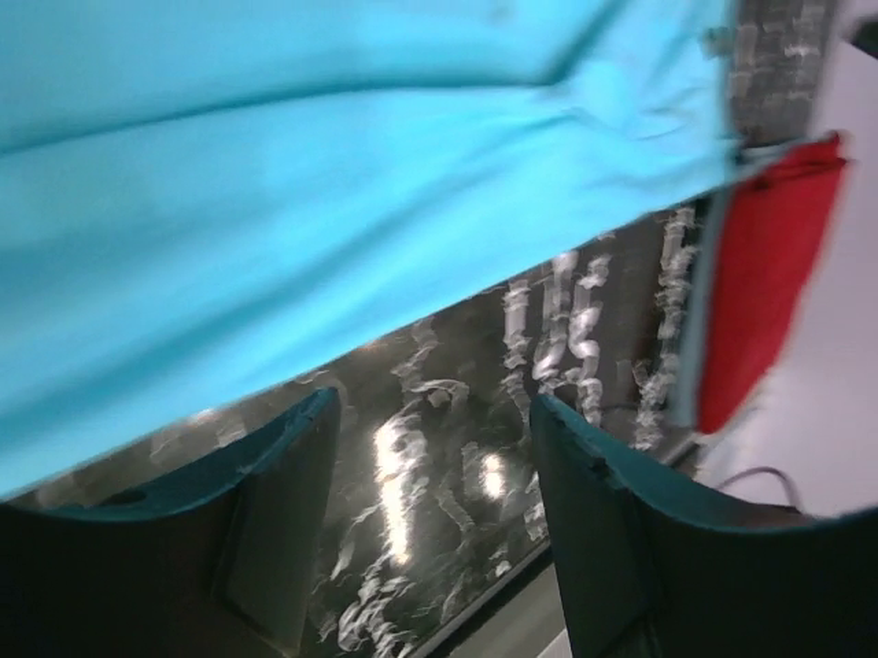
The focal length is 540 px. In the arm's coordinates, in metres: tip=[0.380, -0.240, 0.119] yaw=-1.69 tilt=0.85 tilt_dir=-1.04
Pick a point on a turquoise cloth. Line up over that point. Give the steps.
Turquoise cloth: at (254, 185)
Where the gripper would land: (274, 312)
Error right in the picture ≈ -0.001 m
Error up in the picture ≈ 0.049 m
Picture right, in the arm's axes = (cos(yaw), sin(yaw)) = (cos(-1.69), sin(-1.69)) = (-0.119, -0.993)
Picture up, in the arm's axes = (-sin(yaw), cos(yaw)) = (0.993, -0.119)
Move = error right × picture right + error up × picture up = -0.001 × (-0.119, -0.993) + 0.049 × (0.993, -0.119) = (0.049, -0.005) m
New position = tip + move = (0.380, -0.240) + (0.049, -0.005) = (0.429, -0.245) m
Distance to move = √(0.049² + (-0.005)²) = 0.049 m
Lined up before moving (within 0.02 m)? 0.049 ≥ 0.02, so no
